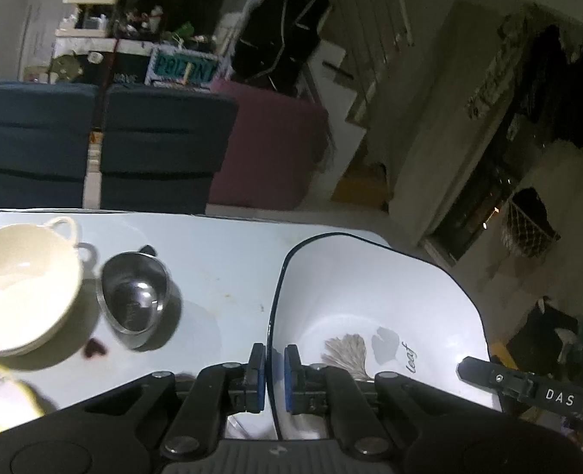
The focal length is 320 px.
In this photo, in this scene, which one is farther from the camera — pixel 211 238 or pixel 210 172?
pixel 210 172

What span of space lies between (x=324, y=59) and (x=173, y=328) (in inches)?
76.90

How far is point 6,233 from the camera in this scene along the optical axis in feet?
0.93

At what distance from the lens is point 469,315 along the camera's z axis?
8.77 inches

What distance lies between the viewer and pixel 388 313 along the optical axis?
22.2cm

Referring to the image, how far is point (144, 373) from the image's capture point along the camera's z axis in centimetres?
29.4

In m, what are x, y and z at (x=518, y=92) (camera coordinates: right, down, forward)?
(1.506, -1.015, 1.585)

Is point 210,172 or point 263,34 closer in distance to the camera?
point 210,172

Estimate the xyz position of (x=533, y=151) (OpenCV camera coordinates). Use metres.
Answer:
(1.761, -0.681, 1.798)

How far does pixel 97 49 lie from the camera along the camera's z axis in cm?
135.9

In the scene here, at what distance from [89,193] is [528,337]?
7.274ft

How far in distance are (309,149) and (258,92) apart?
631mm

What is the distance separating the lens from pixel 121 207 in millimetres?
910

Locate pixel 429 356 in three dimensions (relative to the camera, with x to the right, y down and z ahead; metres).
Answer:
(0.104, 0.087, 0.213)

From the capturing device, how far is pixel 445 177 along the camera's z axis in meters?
2.44

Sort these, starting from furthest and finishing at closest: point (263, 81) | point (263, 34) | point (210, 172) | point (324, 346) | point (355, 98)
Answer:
point (355, 98) → point (263, 81) → point (263, 34) → point (210, 172) → point (324, 346)

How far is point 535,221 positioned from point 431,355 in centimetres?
174.7

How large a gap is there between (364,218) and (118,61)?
2.21 metres

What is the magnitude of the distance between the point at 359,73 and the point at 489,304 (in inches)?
72.41

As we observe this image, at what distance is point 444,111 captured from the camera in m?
2.40

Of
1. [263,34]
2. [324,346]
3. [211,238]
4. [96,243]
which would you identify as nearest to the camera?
[324,346]

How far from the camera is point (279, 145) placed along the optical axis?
193.2cm

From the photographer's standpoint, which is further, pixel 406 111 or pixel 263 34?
pixel 406 111
